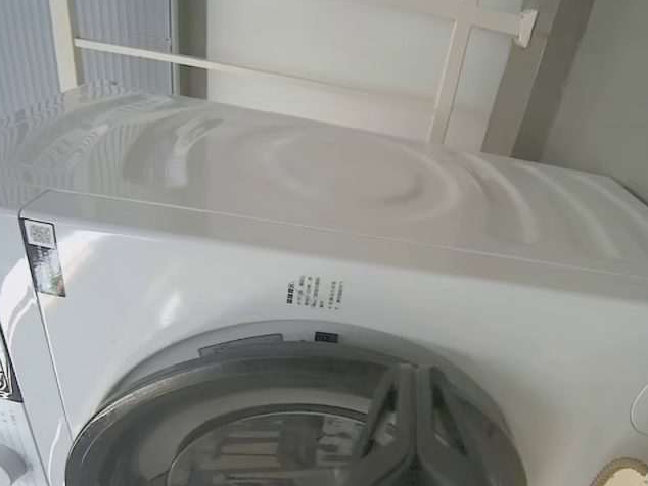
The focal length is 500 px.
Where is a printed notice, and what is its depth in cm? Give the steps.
Position in the image: (316, 292)
Endpoints: (286, 287), (343, 296)
Size in the image = √((343 - 286)² + (296 - 287)²) = 58 px
Physical size ≈ 4.6 cm
Depth = focal length × physical size / size in the image = 500 × 4.6 / 58 = 39.7 cm
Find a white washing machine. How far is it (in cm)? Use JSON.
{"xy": [180, 259], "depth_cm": 38.1}
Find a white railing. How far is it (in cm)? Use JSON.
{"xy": [462, 11], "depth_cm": 96.8}
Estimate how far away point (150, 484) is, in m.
0.483
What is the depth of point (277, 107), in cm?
107.6
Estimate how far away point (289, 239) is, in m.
0.400
